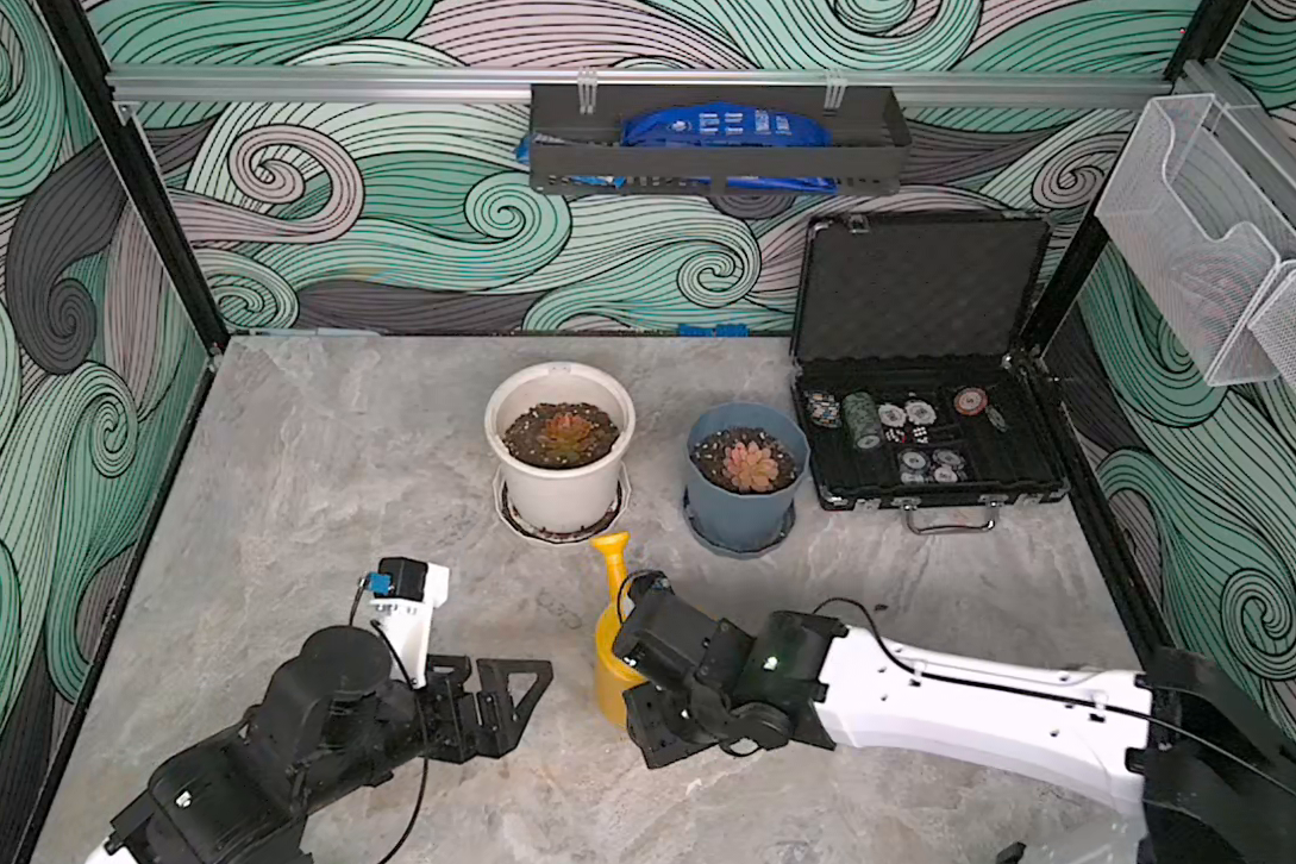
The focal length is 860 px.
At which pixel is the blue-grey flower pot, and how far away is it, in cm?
(734, 523), 98.2 cm
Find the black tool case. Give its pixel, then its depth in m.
(907, 380), 1.138 m
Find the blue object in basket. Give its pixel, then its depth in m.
(706, 125), 0.940 m
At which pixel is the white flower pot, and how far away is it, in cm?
(561, 434), 98.0 cm
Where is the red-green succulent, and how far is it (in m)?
(562, 436), 0.980 m
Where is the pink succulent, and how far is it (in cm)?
(740, 458), 96.4 cm
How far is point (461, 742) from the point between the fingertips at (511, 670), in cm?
10.9
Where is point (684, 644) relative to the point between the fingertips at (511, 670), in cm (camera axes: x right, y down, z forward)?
13.2, -5.1, -10.7
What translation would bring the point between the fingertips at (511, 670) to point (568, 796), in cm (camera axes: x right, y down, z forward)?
4.3, 15.9, 12.2
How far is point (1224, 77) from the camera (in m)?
0.901
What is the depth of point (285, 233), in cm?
114.0
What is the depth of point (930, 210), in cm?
111.4
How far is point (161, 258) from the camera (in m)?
1.128
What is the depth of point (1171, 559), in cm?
100.2
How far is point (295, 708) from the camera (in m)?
0.505
